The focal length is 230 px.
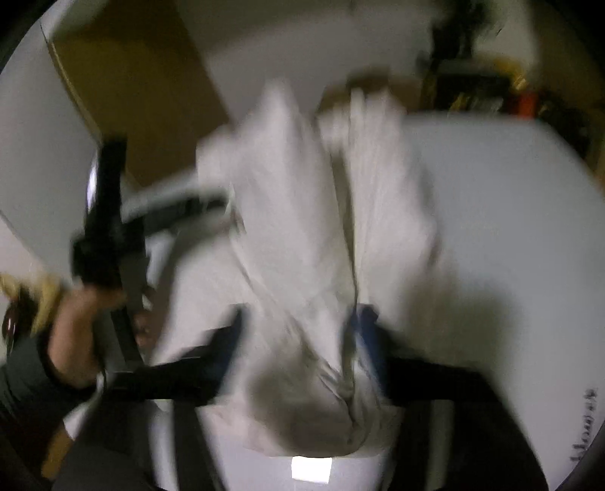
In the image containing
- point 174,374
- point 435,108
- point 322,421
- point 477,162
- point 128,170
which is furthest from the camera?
point 435,108

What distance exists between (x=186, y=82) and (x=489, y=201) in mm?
1593

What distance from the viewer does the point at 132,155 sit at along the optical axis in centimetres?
80.6

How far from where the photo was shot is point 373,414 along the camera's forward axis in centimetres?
13.4

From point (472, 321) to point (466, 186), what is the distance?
0.585 feet

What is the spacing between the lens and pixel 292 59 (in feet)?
3.808

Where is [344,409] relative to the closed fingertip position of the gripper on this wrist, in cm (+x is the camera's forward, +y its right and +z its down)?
(1.4, 3.4, 8.7)

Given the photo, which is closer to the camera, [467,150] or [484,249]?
[484,249]

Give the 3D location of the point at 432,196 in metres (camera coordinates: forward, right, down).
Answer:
(0.240, 0.162, -0.062)

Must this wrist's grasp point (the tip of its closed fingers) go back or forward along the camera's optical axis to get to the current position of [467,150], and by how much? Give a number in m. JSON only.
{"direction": "forward", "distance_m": 0.137}

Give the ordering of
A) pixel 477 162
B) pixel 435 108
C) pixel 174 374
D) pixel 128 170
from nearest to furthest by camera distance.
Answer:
pixel 174 374 < pixel 477 162 < pixel 128 170 < pixel 435 108

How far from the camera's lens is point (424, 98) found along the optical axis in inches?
39.83

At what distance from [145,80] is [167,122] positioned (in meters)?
0.305

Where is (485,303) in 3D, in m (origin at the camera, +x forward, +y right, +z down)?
(0.149, 0.165, 0.048)

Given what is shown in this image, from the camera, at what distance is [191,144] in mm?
1148

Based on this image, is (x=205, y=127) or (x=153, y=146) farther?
(x=205, y=127)

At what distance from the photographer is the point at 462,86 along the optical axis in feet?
2.606

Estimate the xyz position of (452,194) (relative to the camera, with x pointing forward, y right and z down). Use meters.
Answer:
(0.233, 0.190, -0.067)

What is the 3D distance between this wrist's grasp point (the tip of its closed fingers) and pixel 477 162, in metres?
0.327

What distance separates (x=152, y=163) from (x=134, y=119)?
0.859 feet

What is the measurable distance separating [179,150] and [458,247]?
131.3cm

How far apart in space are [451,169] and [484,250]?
140 mm

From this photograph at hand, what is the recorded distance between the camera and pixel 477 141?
0.270 meters

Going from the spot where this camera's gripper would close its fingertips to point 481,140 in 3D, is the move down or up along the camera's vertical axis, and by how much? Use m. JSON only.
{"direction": "up", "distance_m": 0.220}

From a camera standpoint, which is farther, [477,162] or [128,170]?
[128,170]

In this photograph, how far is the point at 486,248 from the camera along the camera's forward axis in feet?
0.582

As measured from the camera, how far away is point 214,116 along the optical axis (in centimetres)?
130.6
